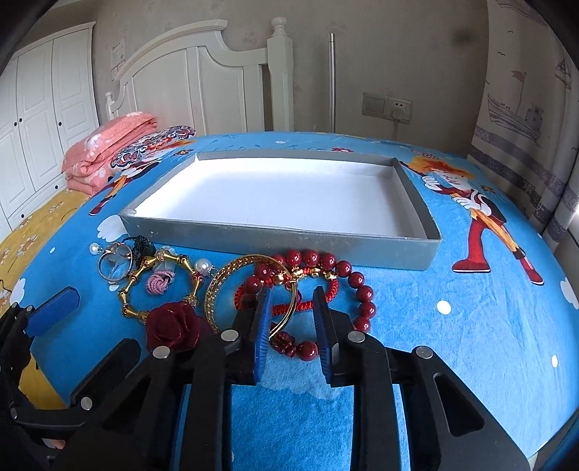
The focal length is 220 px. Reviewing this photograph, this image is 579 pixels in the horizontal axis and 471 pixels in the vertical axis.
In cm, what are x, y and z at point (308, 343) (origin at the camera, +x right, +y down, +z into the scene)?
(0.9, 5.7, 11.4)

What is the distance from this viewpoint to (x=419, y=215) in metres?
0.18

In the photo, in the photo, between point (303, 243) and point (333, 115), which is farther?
point (333, 115)

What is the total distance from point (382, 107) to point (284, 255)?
0.76 m

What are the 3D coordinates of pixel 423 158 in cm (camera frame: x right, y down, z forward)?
(26.7, -16.3, 37.2)

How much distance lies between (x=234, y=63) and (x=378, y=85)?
1.886 feet

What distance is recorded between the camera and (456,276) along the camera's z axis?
0.15 metres

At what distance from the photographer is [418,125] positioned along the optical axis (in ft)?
2.08

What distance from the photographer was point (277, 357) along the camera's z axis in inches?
4.56

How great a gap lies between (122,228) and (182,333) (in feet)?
0.66

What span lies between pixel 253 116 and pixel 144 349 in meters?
0.92

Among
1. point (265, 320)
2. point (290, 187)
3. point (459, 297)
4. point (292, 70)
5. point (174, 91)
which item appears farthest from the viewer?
point (174, 91)

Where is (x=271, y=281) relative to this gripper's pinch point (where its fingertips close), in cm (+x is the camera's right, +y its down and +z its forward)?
(-1.5, -0.8, 2.3)

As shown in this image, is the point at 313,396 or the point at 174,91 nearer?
the point at 313,396

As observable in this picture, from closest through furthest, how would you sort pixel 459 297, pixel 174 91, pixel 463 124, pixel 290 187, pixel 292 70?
pixel 459 297 < pixel 290 187 < pixel 463 124 < pixel 292 70 < pixel 174 91

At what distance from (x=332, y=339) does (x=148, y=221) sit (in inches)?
7.36

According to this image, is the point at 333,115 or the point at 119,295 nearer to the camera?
the point at 119,295

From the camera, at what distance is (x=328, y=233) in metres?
0.15

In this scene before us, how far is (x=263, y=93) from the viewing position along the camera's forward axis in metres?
0.75

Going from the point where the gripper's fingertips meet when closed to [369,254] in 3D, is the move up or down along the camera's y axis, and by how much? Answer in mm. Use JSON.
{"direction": "up", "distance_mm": 25}

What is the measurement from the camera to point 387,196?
24.1 centimetres

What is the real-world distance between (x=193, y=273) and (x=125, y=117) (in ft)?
4.14

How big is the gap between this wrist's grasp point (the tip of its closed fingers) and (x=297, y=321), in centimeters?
1.6

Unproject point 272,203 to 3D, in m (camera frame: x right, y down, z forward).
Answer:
(-0.020, -0.038, 0.236)

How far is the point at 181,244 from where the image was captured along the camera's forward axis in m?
0.19

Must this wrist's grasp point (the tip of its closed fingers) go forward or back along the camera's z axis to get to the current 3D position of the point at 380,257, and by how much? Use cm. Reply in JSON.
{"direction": "forward", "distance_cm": 2.7}

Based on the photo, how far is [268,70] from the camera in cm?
67.3
